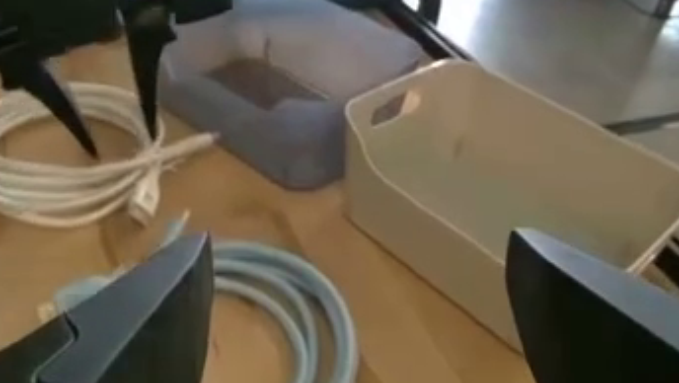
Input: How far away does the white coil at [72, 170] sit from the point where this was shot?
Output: Roughly 42.7 centimeters from the viewpoint.
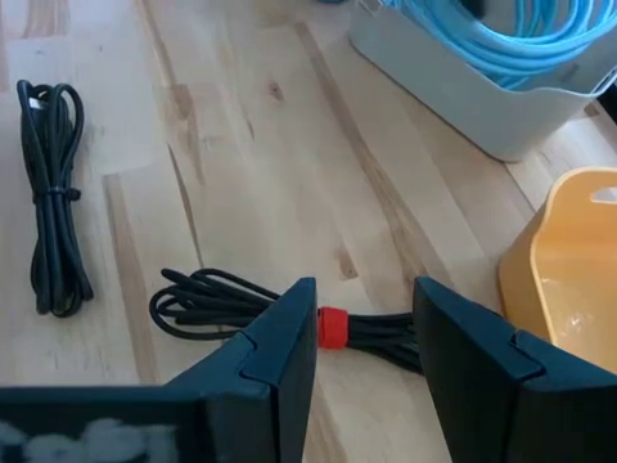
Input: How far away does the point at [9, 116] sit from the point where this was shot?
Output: Roughly 27.6 centimeters from the viewpoint.
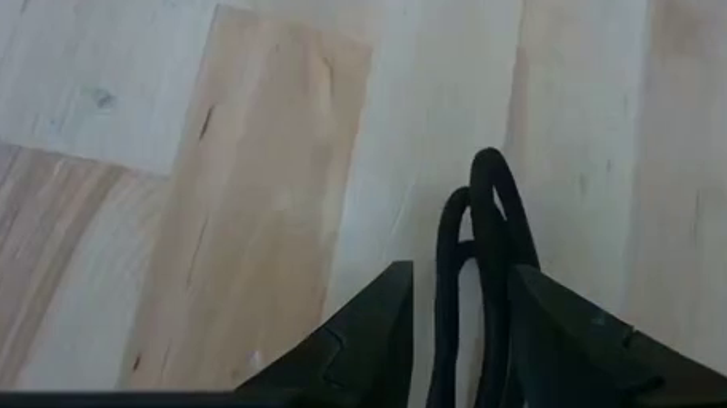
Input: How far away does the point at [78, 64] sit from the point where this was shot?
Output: Roughly 13.0 centimeters from the viewpoint.
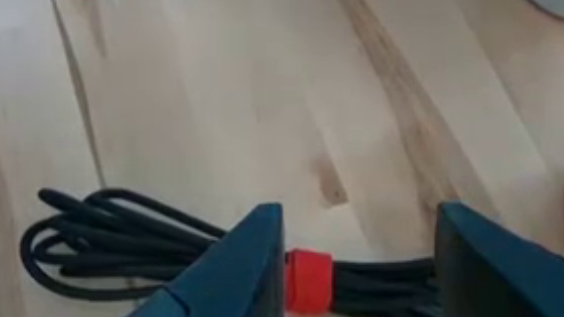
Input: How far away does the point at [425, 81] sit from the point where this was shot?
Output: Roughly 28.2 centimeters from the viewpoint.
